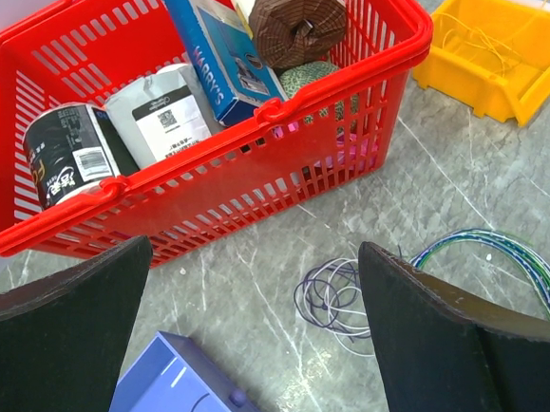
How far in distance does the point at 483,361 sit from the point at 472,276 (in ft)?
1.385

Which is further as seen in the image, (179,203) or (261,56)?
(261,56)

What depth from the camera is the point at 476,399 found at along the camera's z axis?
6.8 cm

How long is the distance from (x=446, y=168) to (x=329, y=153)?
0.184 m

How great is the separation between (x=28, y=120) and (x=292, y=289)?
1.313 feet

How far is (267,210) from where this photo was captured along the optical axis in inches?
19.83

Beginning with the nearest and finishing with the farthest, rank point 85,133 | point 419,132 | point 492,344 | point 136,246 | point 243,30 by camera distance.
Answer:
point 492,344 → point 136,246 → point 85,133 → point 243,30 → point 419,132

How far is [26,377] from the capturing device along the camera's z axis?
0.244 feet

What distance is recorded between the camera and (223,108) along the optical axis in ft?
1.182

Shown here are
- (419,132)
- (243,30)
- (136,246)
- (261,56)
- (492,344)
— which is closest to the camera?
(492,344)

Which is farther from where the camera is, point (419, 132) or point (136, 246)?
point (419, 132)

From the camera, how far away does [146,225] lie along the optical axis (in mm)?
410

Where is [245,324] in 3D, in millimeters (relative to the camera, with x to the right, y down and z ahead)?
(-38, 154, 482)

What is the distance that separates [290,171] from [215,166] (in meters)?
0.098

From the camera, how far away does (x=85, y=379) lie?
0.322 feet

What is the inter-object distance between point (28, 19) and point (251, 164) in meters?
0.362

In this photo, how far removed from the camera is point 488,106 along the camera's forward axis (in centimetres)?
49.0

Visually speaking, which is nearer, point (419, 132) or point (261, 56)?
point (261, 56)

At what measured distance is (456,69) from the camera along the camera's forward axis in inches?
18.84

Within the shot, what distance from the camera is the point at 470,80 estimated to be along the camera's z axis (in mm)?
473

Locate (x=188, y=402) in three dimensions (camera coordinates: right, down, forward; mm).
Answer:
(-107, 244, 455)

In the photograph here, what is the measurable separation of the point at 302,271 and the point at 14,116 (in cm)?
40.4

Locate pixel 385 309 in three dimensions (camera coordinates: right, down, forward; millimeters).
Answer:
(34, 33, 117)
